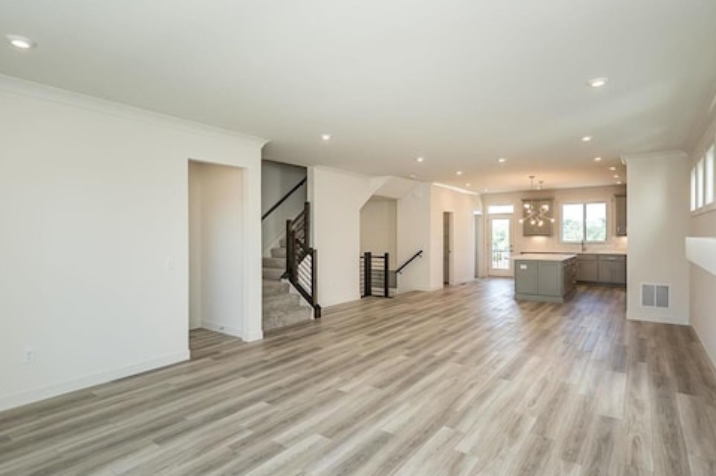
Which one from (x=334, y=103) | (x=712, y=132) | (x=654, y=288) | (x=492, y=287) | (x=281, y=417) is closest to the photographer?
(x=281, y=417)

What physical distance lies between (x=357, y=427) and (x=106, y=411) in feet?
6.98

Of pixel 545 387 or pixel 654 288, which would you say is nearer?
pixel 545 387

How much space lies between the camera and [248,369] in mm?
4531

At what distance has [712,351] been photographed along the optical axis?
17.5 feet

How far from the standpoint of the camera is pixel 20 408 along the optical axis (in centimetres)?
337

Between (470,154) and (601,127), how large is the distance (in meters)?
1.96

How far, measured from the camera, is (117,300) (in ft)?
13.4

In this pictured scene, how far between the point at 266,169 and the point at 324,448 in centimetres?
624

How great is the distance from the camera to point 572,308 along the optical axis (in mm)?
8718

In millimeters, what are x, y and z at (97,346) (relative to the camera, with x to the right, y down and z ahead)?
(-2602, 1084, 3960)

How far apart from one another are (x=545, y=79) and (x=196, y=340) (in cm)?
511

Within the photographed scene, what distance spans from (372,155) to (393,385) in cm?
392

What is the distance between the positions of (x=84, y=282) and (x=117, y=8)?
2715 millimetres

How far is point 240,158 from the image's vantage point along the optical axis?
5.38 metres

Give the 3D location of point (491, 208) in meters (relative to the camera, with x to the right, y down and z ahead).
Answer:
(4.29, -1.02, 14.07)

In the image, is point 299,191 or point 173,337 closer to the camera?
point 173,337

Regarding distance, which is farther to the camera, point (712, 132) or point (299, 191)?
point (299, 191)

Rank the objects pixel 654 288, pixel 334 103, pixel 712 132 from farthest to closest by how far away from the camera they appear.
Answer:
pixel 654 288, pixel 712 132, pixel 334 103

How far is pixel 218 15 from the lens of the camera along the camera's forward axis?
231 centimetres

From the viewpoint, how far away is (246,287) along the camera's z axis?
18.6ft

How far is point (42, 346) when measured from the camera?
354 cm

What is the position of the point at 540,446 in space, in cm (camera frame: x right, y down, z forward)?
(126, 145, 315)
